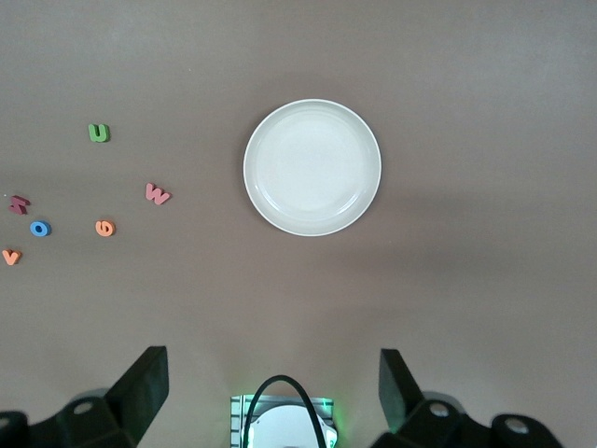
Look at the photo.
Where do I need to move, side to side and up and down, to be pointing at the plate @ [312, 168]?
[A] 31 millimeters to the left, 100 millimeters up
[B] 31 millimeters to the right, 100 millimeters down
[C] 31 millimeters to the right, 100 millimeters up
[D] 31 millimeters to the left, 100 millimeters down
[C]
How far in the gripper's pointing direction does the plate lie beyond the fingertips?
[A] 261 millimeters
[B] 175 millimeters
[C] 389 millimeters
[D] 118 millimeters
[C]
